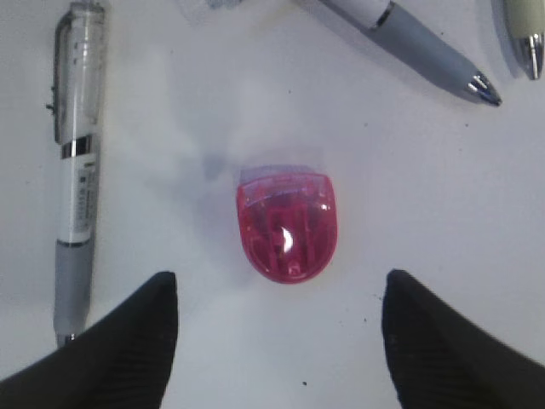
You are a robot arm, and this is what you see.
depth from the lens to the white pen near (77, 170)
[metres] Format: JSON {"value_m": 0.15}
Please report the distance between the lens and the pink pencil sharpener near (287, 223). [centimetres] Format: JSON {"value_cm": 15}
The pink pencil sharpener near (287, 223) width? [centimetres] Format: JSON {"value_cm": 4}
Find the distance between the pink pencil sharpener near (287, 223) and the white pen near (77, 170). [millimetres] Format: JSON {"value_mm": 78}
